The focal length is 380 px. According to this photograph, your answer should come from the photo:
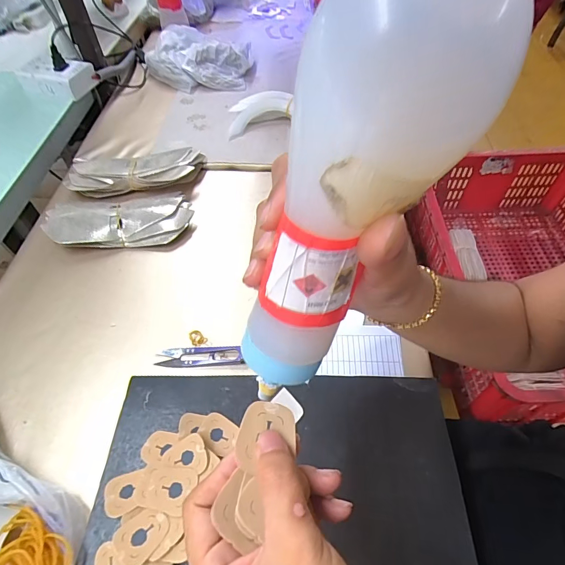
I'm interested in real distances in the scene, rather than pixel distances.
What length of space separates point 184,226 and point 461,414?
0.602m

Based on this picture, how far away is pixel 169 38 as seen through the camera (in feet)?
2.460

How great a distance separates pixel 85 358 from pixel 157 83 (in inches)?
23.46

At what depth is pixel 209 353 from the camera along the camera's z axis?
413 millimetres

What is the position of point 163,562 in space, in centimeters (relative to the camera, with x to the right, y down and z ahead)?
(-8.6, 20.3, 27.4)

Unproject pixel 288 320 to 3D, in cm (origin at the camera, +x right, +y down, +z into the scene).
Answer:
(0.3, 1.7, 16.7)

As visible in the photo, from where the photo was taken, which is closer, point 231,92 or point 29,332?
point 29,332

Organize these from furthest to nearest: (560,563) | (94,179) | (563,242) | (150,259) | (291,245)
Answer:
(563,242) → (94,179) → (150,259) → (560,563) → (291,245)

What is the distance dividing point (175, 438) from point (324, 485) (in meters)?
0.183

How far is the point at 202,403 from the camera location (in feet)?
1.187

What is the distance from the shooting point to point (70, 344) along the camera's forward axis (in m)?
0.428

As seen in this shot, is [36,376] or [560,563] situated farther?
[36,376]

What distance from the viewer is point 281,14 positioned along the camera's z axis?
952 mm

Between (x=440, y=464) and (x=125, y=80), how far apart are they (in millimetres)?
830

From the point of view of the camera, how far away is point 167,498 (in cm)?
30.0

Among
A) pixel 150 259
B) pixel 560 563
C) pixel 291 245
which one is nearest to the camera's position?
pixel 291 245

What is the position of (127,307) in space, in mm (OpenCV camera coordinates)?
(-188, 30, 456)

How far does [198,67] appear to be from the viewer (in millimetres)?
741

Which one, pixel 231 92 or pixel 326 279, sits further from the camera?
pixel 231 92

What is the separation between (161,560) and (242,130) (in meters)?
0.597

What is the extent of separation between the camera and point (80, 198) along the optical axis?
556 millimetres

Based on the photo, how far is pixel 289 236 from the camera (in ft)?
0.484

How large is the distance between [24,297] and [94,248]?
0.330 ft
